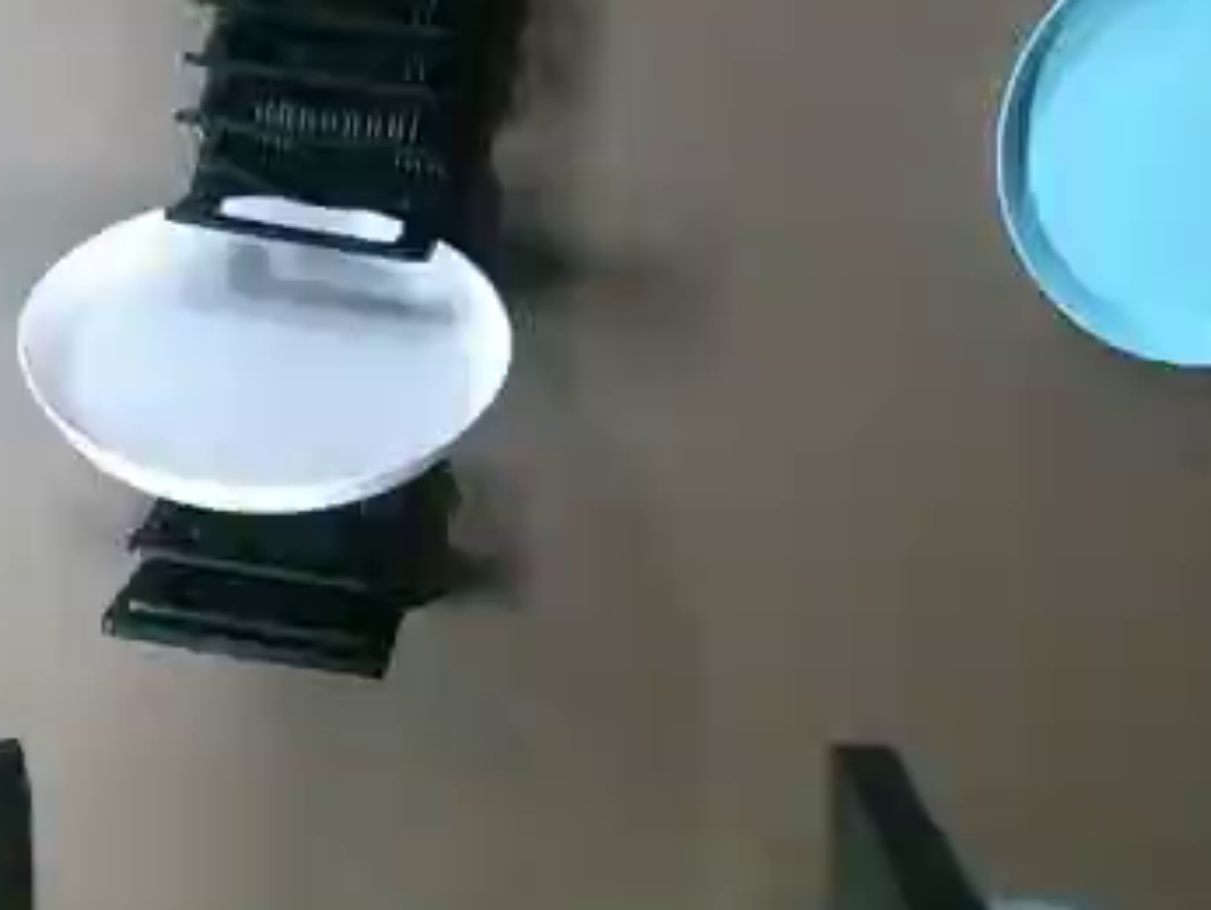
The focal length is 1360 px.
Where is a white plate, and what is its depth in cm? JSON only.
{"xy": [232, 372], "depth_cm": 52.6}
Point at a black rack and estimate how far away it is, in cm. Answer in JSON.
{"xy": [362, 5], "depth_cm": 55.9}
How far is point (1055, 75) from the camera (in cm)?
57.8
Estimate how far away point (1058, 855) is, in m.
0.63
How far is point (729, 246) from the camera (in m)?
0.60
